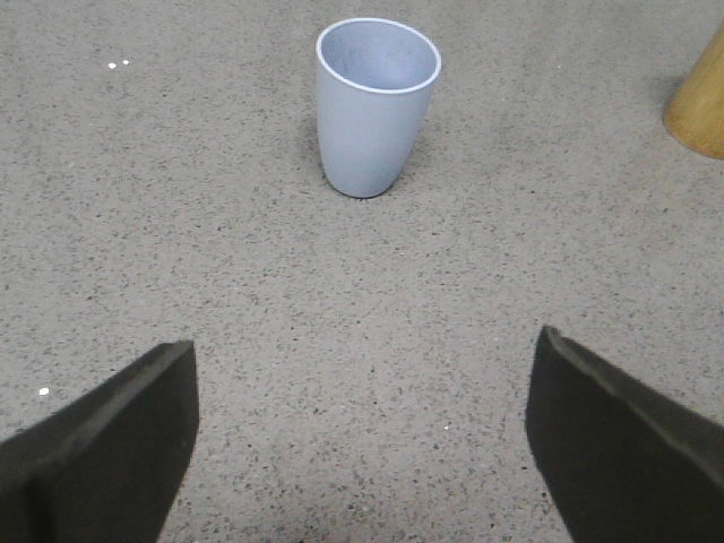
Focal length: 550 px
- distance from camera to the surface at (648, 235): 42.5 cm
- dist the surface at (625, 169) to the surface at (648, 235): 7.2 cm
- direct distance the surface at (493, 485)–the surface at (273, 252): 19.4 cm
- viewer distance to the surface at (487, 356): 34.4 cm
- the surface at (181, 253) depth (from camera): 36.3 cm
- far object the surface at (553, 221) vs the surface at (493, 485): the surface at (553, 221)
